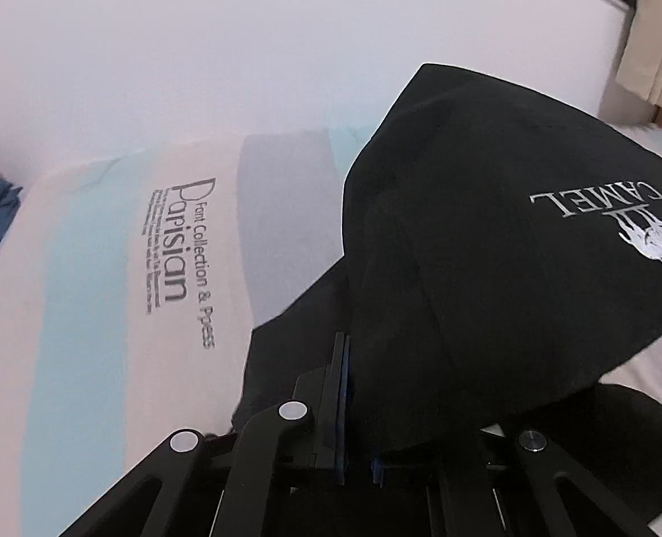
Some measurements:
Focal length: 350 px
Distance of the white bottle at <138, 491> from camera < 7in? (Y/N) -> This image doesn't seem to have a white bottle in it.
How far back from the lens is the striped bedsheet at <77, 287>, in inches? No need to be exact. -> Around 14in.
